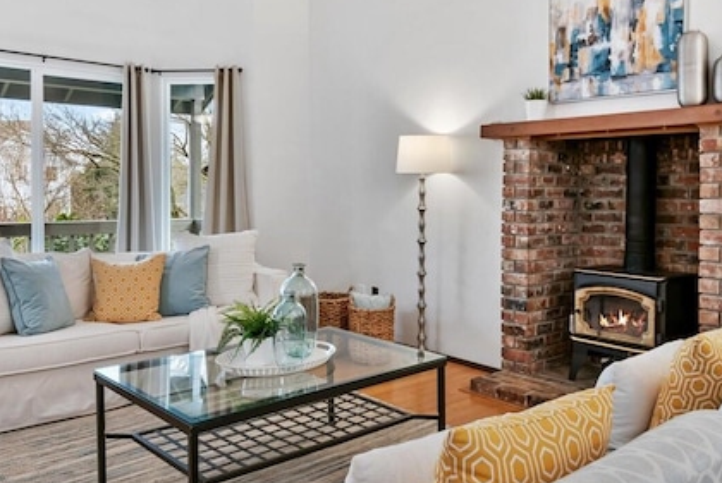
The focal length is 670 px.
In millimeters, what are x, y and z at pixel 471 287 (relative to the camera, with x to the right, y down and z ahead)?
(743, 310, 4672)

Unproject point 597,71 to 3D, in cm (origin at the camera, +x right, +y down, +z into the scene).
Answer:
(137, -99, 399)

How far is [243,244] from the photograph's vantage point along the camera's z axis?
4.31m

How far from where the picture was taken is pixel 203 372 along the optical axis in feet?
8.73

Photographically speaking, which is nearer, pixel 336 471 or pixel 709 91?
pixel 336 471

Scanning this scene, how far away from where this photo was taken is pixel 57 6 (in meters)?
4.88

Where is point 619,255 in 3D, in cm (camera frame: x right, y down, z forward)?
(164, 8, 446)

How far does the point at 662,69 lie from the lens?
12.3ft

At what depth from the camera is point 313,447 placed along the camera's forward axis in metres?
2.44

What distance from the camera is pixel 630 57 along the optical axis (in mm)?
3866

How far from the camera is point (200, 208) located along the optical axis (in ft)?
18.2

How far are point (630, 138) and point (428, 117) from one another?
1.35 m

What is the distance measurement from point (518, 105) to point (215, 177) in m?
2.36

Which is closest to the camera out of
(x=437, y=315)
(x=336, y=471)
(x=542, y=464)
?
(x=542, y=464)

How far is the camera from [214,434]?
9.49 feet

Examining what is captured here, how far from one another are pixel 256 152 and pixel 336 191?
0.73 meters

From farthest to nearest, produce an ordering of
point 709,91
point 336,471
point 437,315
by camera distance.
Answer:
point 437,315, point 709,91, point 336,471

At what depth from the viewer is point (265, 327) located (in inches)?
106

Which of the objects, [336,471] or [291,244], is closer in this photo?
[336,471]

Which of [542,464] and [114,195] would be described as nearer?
[542,464]

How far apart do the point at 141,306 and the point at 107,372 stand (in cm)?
116

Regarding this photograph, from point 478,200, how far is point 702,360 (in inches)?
112

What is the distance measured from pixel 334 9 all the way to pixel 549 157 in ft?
7.26
